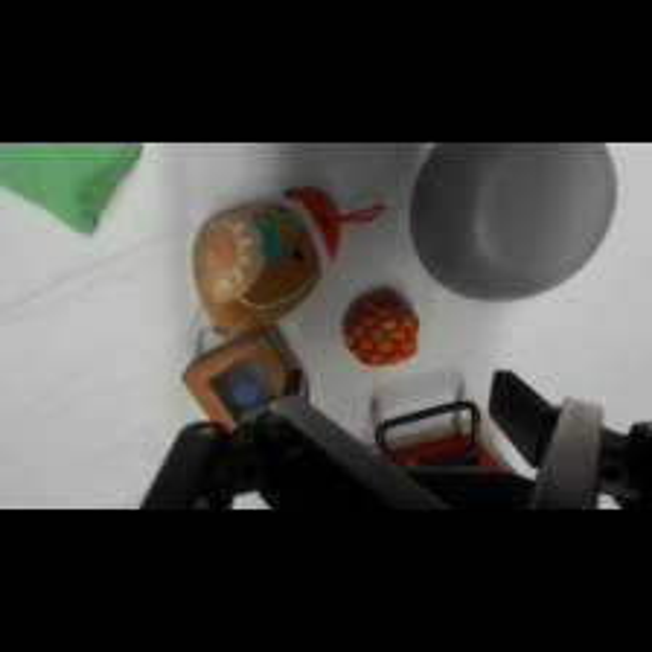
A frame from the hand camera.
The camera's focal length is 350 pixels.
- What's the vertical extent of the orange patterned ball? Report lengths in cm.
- 5.0 centimetres.
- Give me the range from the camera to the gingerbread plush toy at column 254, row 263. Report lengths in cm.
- 25.3 centimetres.
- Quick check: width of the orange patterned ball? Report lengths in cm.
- 6.4 centimetres.
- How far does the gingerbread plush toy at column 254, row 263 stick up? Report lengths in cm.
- 8.2 centimetres.
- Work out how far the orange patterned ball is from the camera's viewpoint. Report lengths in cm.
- 30.8 centimetres.
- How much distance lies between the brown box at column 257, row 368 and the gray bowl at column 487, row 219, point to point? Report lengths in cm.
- 23.1 centimetres.
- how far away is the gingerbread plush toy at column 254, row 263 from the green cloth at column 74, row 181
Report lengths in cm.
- 15.7 centimetres.
